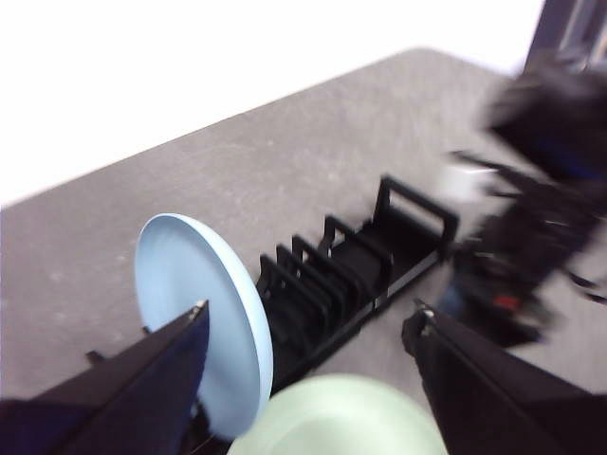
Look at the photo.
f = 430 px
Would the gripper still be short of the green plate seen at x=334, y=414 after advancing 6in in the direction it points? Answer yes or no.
yes
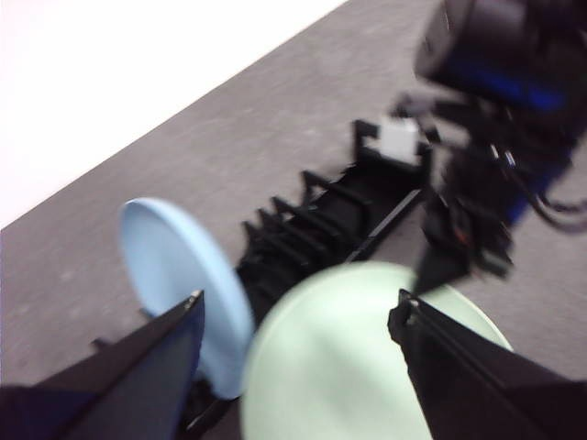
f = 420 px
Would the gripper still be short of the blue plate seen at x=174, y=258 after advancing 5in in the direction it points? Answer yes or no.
yes
